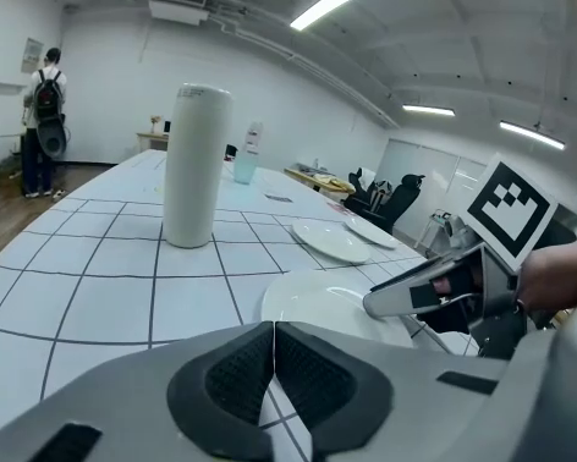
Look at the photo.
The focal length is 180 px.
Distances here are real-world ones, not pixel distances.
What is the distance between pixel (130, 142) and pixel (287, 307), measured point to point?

4.02m

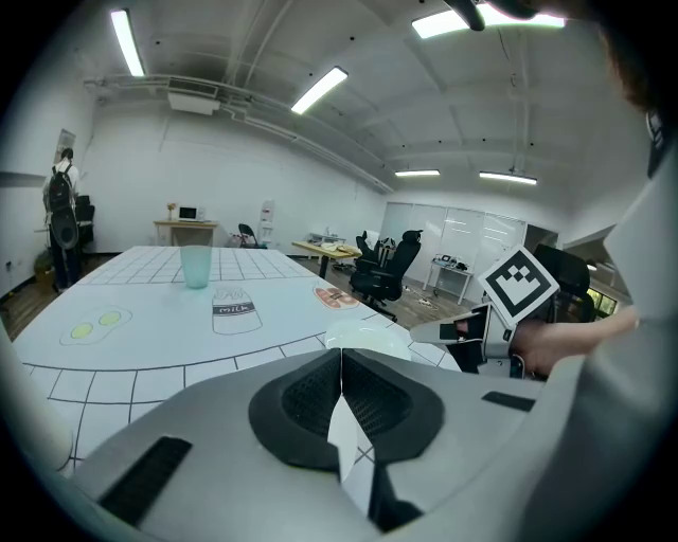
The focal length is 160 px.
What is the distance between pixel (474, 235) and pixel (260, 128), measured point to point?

5.76m

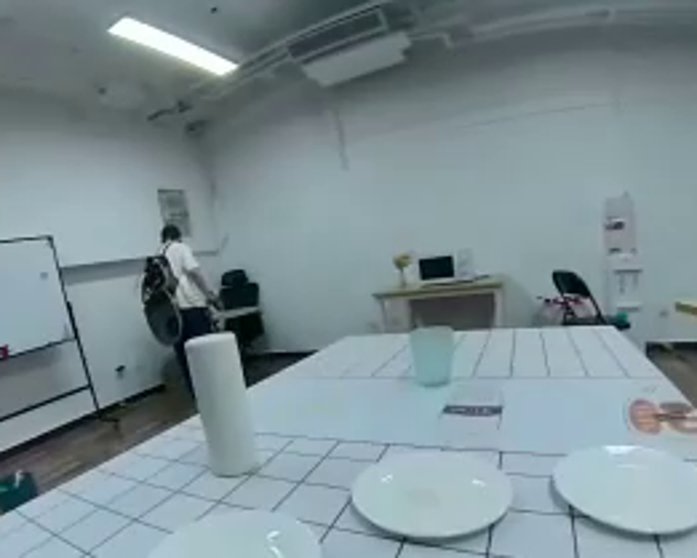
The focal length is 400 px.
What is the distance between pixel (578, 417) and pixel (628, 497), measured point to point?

0.21m

